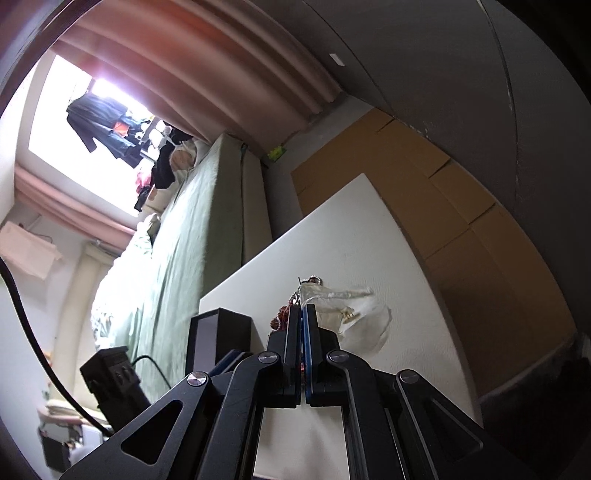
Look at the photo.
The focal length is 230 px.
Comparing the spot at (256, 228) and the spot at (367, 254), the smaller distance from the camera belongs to the spot at (367, 254).
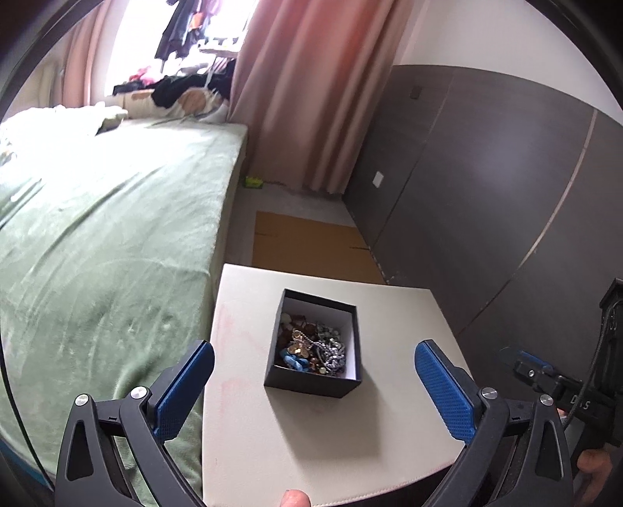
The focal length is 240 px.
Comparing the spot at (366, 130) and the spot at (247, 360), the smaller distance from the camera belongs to the spot at (247, 360).
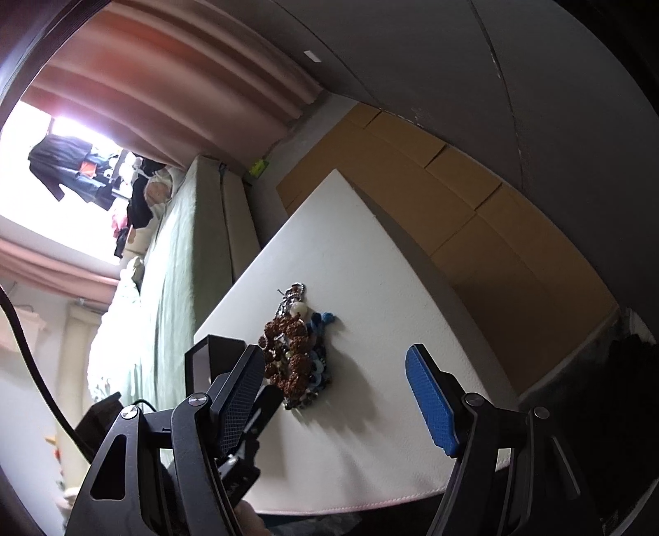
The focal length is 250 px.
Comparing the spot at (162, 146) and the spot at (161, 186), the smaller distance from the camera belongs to the spot at (162, 146).
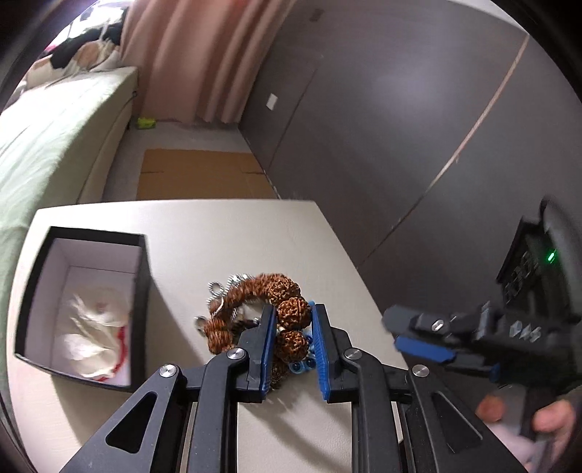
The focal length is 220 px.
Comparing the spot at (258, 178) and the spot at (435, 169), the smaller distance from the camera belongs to the spot at (435, 169).
